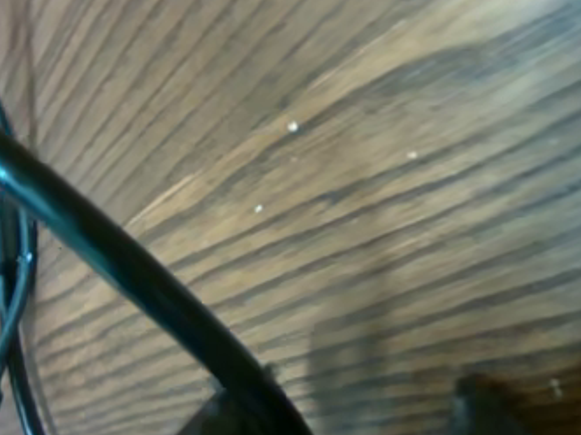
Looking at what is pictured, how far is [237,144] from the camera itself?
0.403 feet

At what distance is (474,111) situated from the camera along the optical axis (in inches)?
3.45

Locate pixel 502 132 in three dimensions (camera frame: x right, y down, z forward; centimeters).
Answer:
(3.3, -1.3, 8.5)

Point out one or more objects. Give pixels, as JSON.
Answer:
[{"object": "thick-looking cable", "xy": [72, 207]}]

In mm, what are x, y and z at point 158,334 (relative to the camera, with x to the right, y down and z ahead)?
(-33, 29, 151)

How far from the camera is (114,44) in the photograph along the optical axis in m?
0.14

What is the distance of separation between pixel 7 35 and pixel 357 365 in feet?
0.47

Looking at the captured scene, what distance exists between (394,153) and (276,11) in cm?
3.8

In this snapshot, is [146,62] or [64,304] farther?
[64,304]

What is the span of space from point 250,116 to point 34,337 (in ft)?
0.39

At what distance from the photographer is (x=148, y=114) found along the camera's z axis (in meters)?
0.14

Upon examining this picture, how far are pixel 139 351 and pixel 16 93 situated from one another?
0.281 ft

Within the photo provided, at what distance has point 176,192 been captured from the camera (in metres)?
0.14

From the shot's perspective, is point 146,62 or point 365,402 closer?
point 365,402

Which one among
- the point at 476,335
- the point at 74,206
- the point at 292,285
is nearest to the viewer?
the point at 74,206

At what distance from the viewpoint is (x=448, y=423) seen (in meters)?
0.10

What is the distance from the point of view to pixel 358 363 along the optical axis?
111 mm

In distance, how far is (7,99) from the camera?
182mm
